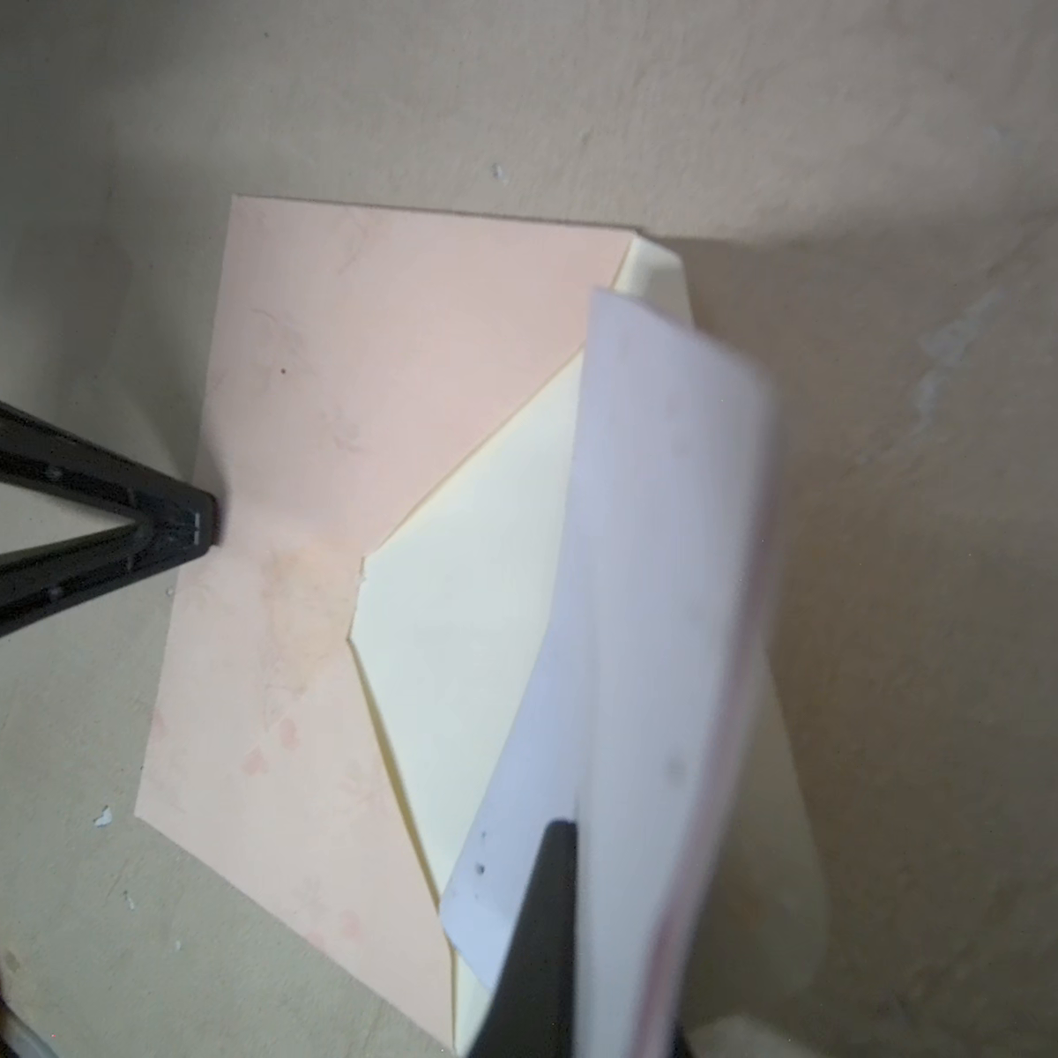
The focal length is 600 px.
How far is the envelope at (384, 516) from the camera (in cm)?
13.5
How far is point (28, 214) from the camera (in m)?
0.191
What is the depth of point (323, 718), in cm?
14.2
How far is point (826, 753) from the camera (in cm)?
9.7
